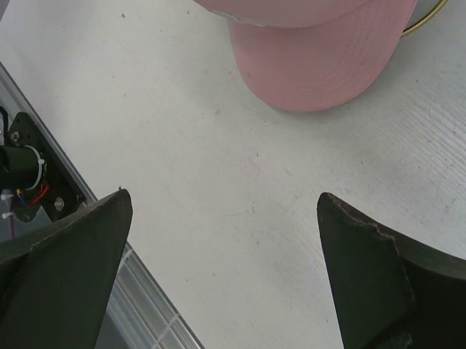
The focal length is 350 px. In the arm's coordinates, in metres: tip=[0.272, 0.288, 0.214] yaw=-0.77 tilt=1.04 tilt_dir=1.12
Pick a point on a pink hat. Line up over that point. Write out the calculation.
Pink hat: at (320, 11)
Spot straight below the gripper: (332, 194)
Error right in the picture: about 0.031 m (measured in the arm's xy plane; from this camera angle, the point appears left of the landing spot)
Error up in the picture: about 0.099 m
Picture right, in the arm's axes = (cos(yaw), sin(yaw)) = (cos(-0.77), sin(-0.77)) = (0.718, -0.696)
Picture up, in the arm's axes = (-sin(yaw), cos(yaw)) = (0.696, 0.718)
Move = error right * picture right + error up * picture up = 0.031 * (0.718, -0.696) + 0.099 * (0.696, 0.718) = (0.091, 0.050) m
New position = tip + move = (0.272, 0.288) + (0.091, 0.050) = (0.363, 0.338) m
Length of the move = sqrt(0.091^2 + 0.050^2) = 0.104 m
Lined up to begin with (within 0.02 m)? 0.104 >= 0.02, so no
